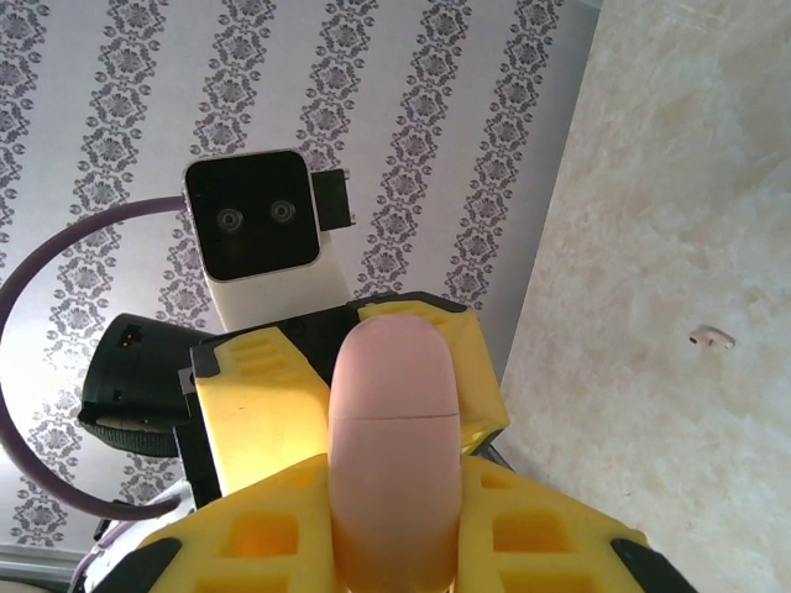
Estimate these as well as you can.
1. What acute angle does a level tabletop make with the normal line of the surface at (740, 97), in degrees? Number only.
90
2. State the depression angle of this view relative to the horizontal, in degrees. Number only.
10
